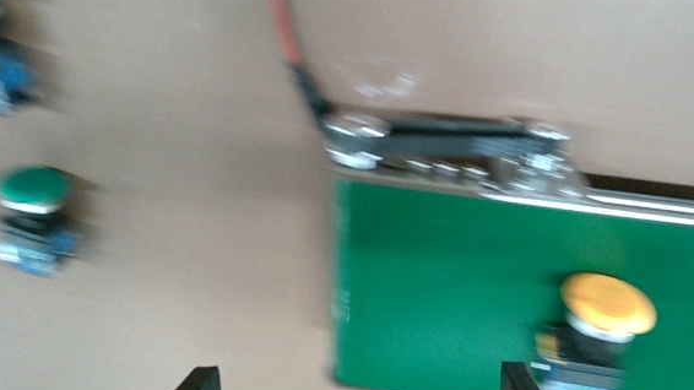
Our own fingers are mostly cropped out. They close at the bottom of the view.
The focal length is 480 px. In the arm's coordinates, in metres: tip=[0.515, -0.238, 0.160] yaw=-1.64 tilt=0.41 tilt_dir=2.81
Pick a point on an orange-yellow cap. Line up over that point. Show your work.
Orange-yellow cap: at (603, 301)
Where the gripper would land: (395, 223)
Error right in the image ≈ 0.112 m
Error up in the image ≈ -0.034 m
Image right, in the arm's axes = (cos(yaw), sin(yaw)) = (cos(-1.64), sin(-1.64)) = (-0.069, -0.998)
Image up, in the arm's axes = (-sin(yaw), cos(yaw)) = (0.998, -0.069)
Move = error right × image right + error up × image up = 0.112 × (-0.069, -0.998) + (-0.034) × (0.998, -0.069) = (-0.042, -0.109) m
New position = tip + move = (0.515, -0.238) + (-0.042, -0.109) = (0.473, -0.347) m
Distance to move = √((-0.042)² + (-0.109)²) = 0.117 m
Already lined up (within 0.02 m)? 0.117 ≥ 0.02, so no
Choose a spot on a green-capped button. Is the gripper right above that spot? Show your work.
Green-capped button: at (39, 189)
Where the gripper would land: (395, 223)
Error right in the image ≈ -0.253 m
Error up in the image ≈ -0.013 m (measured parallel to the ground, though from here the point appears above the landing spot)
Image right, in the arm's axes = (cos(yaw), sin(yaw)) = (cos(-1.64), sin(-1.64)) = (-0.069, -0.998)
Image up, in the arm's axes = (-sin(yaw), cos(yaw)) = (0.998, -0.069)
Move = error right × image right + error up × image up = -0.253 × (-0.069, -0.998) + (-0.013) × (0.998, -0.069) = (0.004, 0.253) m
New position = tip + move = (0.515, -0.238) + (0.004, 0.253) = (0.519, 0.015) m
Distance to move = √(0.004² + 0.253²) = 0.253 m
Lined up (within 0.02 m)? 0.253 ≥ 0.02, so no
